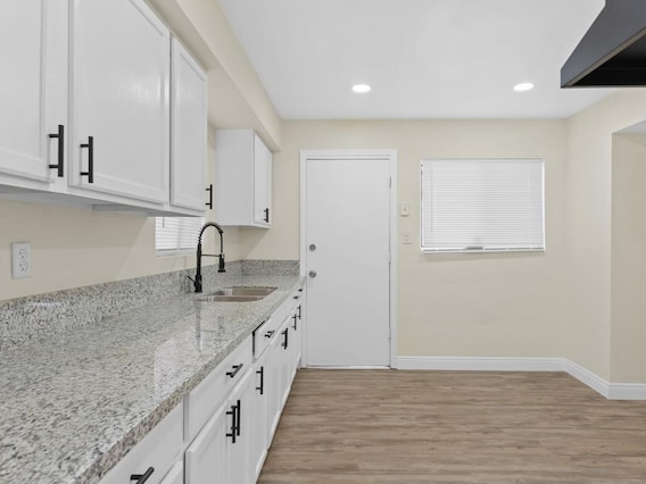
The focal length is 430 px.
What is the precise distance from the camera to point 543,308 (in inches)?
166

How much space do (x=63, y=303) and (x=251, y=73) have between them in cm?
205

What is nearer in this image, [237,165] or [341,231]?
[237,165]

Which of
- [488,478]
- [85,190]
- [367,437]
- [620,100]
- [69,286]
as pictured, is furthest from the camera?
[620,100]

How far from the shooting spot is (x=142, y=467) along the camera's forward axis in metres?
0.90

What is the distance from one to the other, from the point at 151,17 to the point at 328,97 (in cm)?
220

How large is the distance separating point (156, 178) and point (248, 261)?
270cm

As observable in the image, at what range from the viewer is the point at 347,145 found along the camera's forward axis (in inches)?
171

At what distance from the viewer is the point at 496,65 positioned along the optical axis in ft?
9.79

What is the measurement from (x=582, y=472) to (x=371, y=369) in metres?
2.14

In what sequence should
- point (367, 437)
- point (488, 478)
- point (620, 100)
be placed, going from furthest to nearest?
1. point (620, 100)
2. point (367, 437)
3. point (488, 478)

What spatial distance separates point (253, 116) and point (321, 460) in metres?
2.31

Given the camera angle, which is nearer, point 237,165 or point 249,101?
point 249,101

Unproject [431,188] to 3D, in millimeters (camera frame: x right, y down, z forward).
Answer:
(1094, -543, 4307)

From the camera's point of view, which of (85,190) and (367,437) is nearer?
(85,190)

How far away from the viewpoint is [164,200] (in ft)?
5.75

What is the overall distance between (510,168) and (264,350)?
10.7 ft

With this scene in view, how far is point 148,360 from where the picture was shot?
123 centimetres

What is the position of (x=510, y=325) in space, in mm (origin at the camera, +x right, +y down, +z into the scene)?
(1869, 835, 4251)

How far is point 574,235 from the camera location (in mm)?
4019

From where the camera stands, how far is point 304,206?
4.36m

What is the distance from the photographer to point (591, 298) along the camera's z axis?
12.3 ft

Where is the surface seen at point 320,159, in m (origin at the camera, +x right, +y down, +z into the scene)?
(-0.03, -0.83, 4.37)
